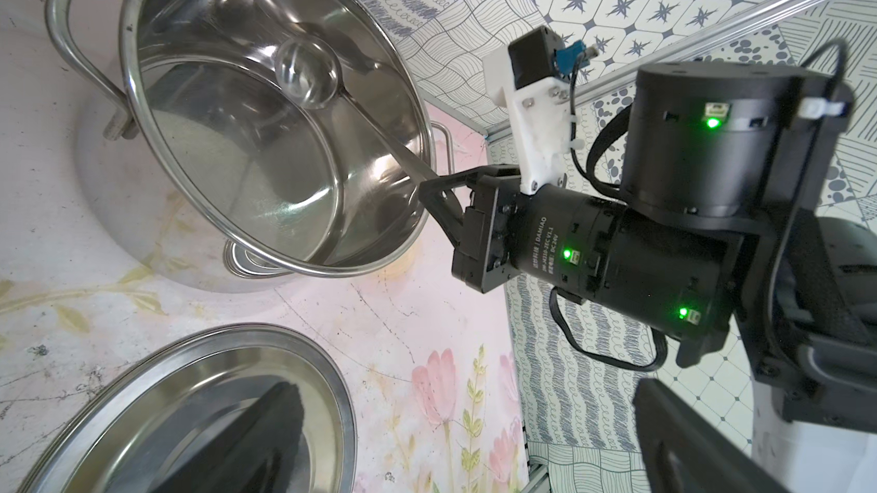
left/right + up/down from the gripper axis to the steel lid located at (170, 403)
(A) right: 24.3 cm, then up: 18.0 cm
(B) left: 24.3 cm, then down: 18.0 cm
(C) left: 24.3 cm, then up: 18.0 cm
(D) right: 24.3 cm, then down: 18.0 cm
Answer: (B)
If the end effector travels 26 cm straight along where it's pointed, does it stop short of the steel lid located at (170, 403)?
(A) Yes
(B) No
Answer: (B)
